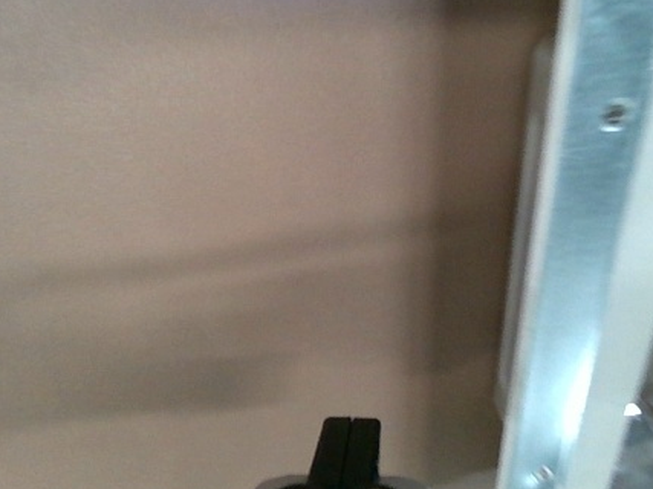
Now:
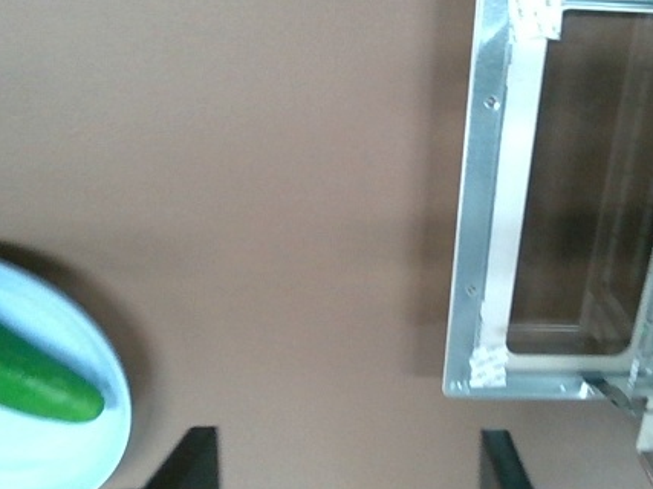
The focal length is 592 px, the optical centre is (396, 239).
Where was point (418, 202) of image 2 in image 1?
[418, 305]
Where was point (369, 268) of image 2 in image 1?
hidden
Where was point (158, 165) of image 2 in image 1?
out of view
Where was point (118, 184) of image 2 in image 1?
out of view
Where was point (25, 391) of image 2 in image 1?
out of view
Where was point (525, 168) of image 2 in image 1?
out of view
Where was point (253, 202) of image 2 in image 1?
[58, 357]
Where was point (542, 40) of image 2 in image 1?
out of view
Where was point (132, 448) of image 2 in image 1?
out of view
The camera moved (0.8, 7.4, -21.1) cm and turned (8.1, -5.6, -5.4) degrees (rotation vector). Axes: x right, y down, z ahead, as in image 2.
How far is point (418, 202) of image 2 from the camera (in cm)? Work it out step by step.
Match in image 1: (418, 305)
Lens distortion: small
Without the rotation = (418, 305) rotated by (-8.1, 5.6, 5.4) degrees = (467, 397)
Shift in y = 397 - 202 = 195 px
Pixels from centre = 397 - 239 = 158 px
Depth = (focal length × move down - pixels from centre × move ahead) / shift = (592 × 7.4 - 158 × (-21.1)) / 195 = (4380.8 - (-3333.8)) / 195 = 7714.6 / 195 = 39.6 cm
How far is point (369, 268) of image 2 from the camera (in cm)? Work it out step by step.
Match in image 1: hidden, so can't triangulate
Depth ≈ 41.1 cm
